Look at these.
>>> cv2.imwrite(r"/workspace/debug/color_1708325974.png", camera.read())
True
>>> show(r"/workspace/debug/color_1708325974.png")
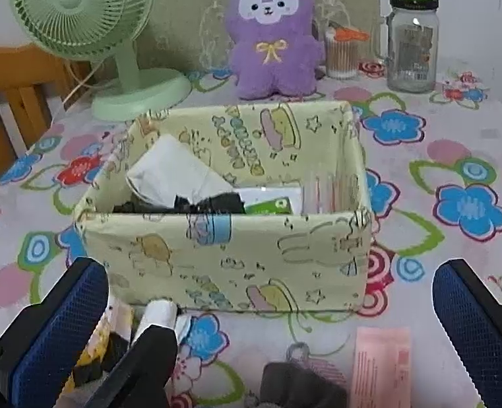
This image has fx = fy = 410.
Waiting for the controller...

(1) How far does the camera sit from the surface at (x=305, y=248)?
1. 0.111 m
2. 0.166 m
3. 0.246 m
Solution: 3. 0.246 m
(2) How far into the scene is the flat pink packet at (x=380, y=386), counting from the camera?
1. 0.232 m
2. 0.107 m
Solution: 1. 0.232 m
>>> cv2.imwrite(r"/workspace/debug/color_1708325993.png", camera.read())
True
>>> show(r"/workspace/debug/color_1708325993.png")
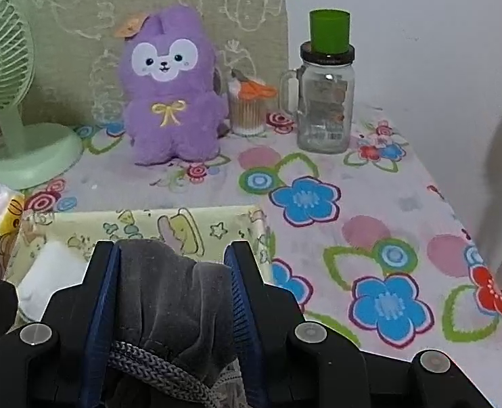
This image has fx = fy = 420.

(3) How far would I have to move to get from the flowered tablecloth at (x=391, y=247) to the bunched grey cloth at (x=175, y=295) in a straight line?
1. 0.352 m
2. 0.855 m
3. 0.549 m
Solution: 1. 0.352 m
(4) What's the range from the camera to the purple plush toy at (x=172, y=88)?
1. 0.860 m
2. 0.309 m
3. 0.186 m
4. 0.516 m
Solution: 4. 0.516 m
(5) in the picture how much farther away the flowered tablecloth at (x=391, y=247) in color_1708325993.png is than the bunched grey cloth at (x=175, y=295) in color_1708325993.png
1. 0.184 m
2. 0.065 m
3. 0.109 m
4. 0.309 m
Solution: 4. 0.309 m
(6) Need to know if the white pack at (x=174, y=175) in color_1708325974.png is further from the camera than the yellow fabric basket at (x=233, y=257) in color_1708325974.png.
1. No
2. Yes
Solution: 2. Yes
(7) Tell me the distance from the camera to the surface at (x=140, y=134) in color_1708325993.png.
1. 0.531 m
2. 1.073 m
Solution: 1. 0.531 m
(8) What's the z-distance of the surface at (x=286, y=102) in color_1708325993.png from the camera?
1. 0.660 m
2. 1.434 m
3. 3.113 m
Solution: 1. 0.660 m
